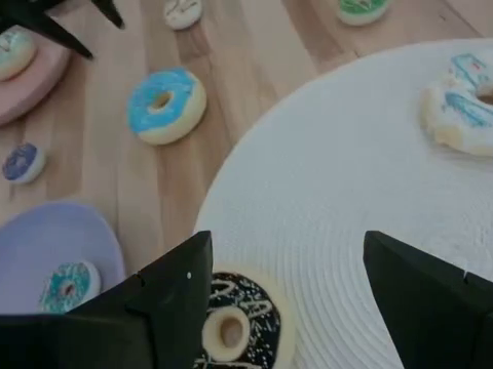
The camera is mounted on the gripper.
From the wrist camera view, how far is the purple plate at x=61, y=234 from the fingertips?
Around 277 millimetres to the purple plate at x=61, y=234.
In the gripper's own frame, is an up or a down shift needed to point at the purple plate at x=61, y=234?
In the end effector's frame, the vertical direction toward the purple plate at x=61, y=234 is down.
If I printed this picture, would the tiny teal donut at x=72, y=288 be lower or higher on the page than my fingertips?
In the picture, the tiny teal donut at x=72, y=288 appears lower than the fingertips.
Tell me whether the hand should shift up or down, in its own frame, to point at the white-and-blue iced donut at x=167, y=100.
Shift up.
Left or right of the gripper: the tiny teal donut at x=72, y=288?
I'm going with left.
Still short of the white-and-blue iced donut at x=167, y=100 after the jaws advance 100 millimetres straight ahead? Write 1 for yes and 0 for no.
1
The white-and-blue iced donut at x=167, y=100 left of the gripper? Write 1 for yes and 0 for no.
1
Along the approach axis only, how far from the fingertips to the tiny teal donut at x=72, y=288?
Still 124 millimetres.
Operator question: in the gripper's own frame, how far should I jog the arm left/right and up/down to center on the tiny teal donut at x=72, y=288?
It's 158 millimetres to the left and 111 millimetres down.
